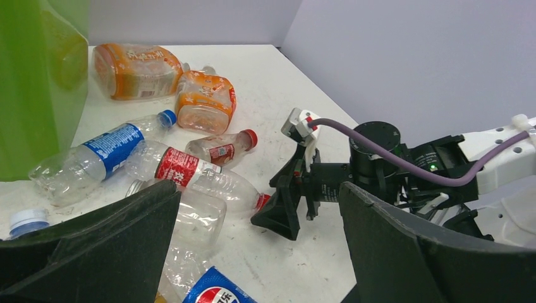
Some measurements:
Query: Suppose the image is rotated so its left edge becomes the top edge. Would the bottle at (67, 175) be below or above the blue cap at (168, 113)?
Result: Above.
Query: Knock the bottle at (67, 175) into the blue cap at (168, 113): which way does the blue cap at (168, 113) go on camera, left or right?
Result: Right.
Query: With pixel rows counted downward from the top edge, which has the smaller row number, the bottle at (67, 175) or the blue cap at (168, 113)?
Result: The blue cap.
